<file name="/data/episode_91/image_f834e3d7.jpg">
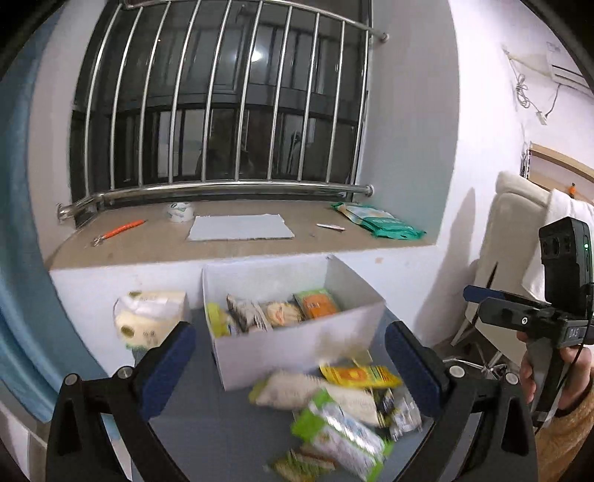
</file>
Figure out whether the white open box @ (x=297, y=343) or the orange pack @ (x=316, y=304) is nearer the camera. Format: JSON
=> {"answer": "white open box"}
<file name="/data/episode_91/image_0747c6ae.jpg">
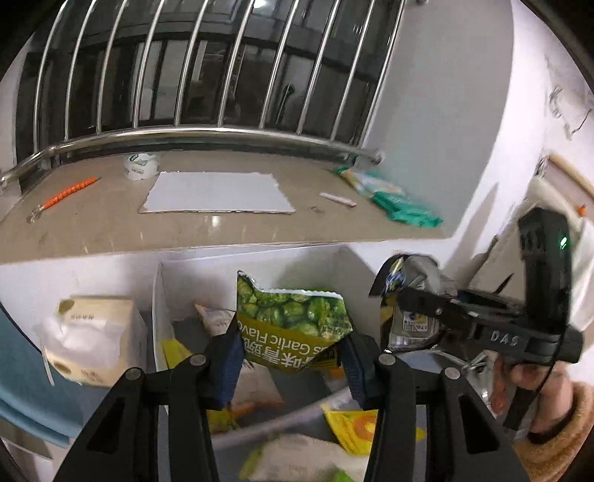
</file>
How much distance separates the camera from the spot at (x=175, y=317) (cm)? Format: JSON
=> {"answer_cm": 29.9}
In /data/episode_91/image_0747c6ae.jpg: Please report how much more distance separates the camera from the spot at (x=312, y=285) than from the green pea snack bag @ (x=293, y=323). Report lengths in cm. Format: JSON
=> {"answer_cm": 29.7}
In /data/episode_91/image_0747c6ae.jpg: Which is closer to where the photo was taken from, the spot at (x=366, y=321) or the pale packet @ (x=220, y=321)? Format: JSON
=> {"answer": "pale packet @ (x=220, y=321)"}
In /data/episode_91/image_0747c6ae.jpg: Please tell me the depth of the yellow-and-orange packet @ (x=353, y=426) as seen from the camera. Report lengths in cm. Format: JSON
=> {"answer_cm": 21.9}
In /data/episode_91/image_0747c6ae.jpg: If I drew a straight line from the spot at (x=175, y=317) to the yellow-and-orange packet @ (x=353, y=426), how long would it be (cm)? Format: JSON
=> {"answer_cm": 28.9}
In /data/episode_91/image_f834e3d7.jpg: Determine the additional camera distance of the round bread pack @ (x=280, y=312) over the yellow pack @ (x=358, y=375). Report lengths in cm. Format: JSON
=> {"answer_cm": 13.7}
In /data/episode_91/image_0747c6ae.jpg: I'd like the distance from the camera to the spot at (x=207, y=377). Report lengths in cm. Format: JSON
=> {"answer_cm": 7.3}
